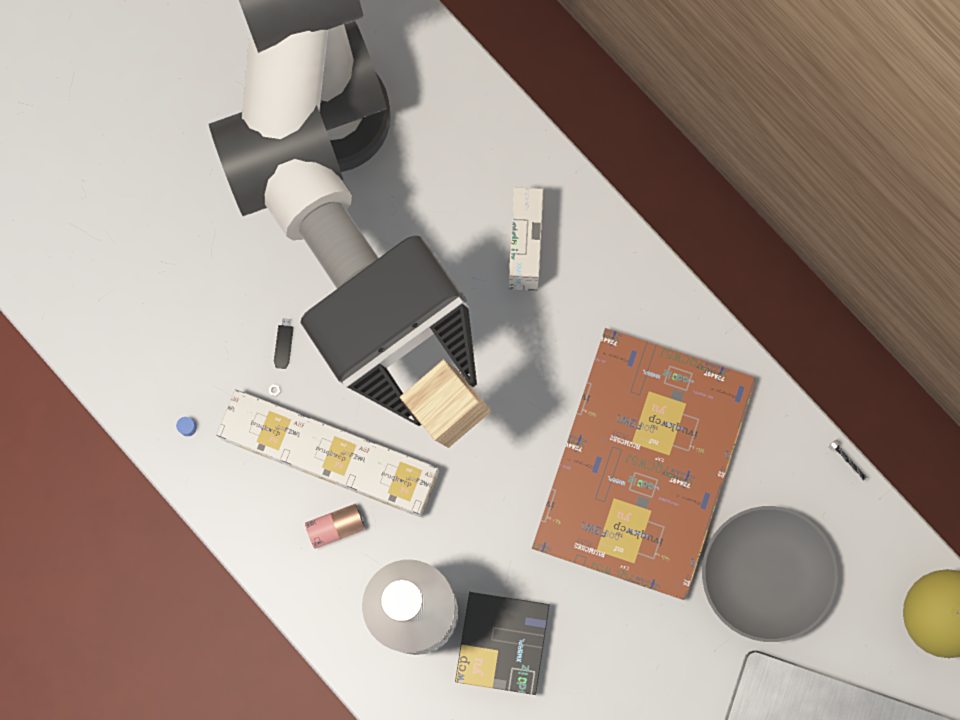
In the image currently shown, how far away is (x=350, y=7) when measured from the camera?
61.91 inches

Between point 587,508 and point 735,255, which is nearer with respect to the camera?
point 587,508

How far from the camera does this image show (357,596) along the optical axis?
5.904 feet

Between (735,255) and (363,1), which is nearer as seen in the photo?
(363,1)

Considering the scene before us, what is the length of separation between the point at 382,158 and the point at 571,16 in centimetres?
77.9

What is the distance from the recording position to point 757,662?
1776 millimetres

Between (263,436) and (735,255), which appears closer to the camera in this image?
(263,436)

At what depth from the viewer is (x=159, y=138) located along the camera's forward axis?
187.0 cm

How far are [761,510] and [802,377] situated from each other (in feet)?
2.390

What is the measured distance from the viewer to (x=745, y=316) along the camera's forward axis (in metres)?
2.504

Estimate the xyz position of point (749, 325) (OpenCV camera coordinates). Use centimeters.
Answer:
(34.3, -4.4, 250.2)

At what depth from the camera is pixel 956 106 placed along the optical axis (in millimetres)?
1763

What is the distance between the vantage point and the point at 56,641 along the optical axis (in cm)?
244.4

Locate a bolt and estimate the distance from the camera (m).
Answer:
(846, 458), 1.809 m

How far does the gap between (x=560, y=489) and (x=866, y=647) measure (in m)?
0.313

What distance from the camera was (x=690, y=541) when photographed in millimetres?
1787

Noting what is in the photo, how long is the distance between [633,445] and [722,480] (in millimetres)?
87

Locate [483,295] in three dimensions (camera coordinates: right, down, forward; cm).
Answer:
(0.3, -6.1, 184.3)

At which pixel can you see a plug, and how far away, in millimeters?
[283, 344], 1832 millimeters
